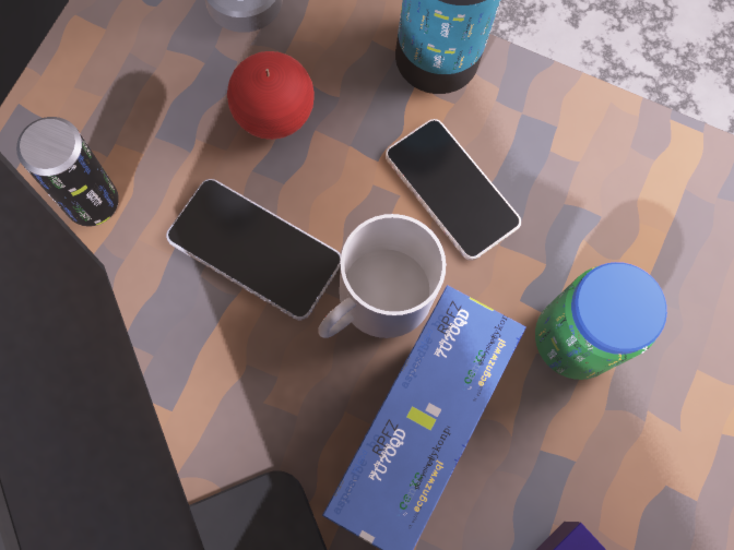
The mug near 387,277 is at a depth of 794 mm.
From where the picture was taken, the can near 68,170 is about 679 mm away.
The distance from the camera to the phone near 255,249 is 792 mm.
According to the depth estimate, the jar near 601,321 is 661 mm from the camera.
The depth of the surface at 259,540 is 718 mm.
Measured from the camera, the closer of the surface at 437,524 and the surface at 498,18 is the surface at 437,524.
